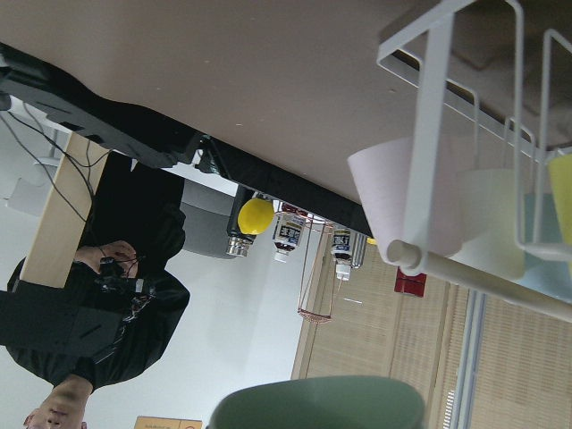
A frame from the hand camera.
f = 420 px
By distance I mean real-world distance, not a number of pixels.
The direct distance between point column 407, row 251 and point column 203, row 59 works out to 11.4 in.
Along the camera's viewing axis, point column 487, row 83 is 13.4 in out.
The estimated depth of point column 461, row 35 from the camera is 11.7 in.
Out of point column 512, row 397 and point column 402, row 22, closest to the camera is point column 402, row 22.
